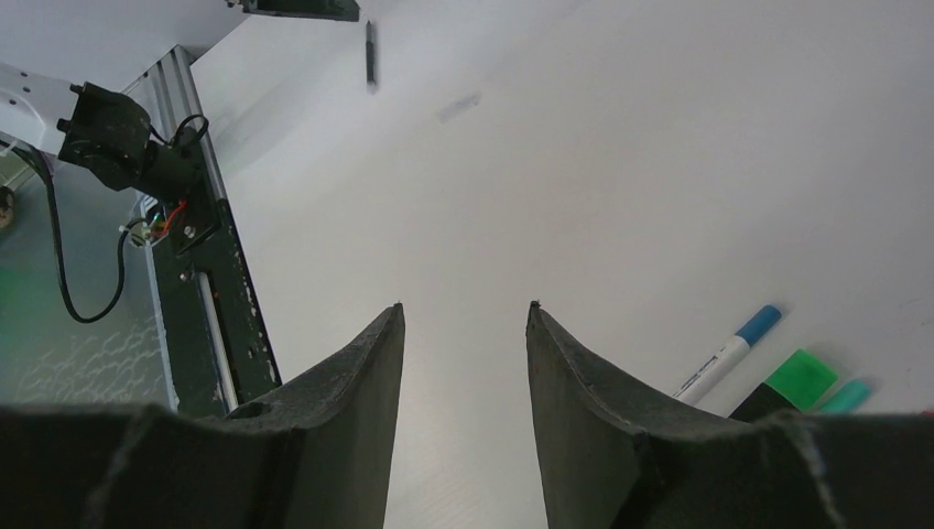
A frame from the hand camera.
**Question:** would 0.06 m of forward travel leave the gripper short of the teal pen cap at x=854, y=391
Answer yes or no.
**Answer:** no

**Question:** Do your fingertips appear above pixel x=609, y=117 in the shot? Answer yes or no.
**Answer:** no

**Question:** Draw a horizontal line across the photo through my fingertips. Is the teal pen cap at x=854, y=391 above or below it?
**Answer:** below

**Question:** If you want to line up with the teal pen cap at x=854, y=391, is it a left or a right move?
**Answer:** right

